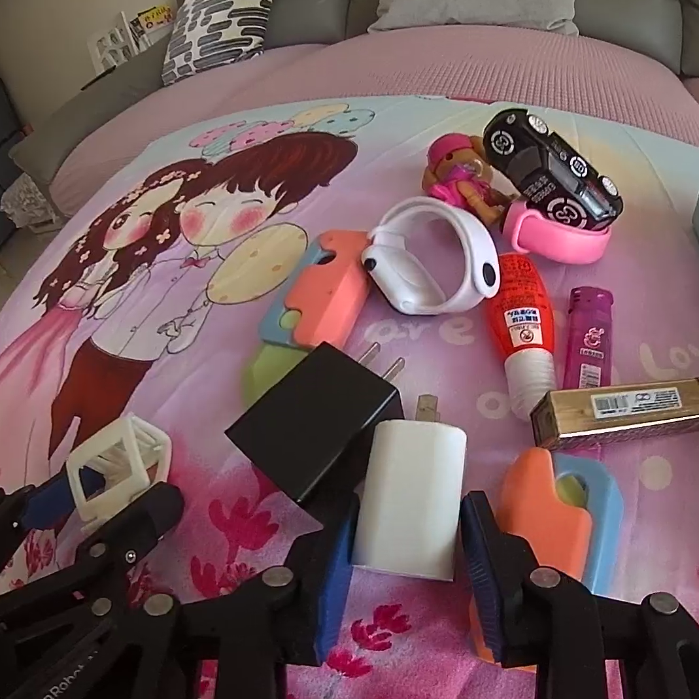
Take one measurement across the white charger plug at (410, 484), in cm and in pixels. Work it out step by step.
Actual size ≈ 2.6 cm
Edges: (365, 480), (461, 490)
Apparent size = √((461 − 365)² + (490 − 480)²) = 97 px
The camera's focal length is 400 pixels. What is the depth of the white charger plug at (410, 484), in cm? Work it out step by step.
Depth = focal length × actual size ÷ apparent size = 400 × 2.6 ÷ 97 = 10.7 cm
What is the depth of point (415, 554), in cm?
9.7
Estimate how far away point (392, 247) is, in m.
0.17
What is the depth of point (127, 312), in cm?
21.4
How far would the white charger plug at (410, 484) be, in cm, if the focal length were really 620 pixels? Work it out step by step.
Depth = focal length × actual size ÷ apparent size = 620 × 2.6 ÷ 97 = 16.6 cm
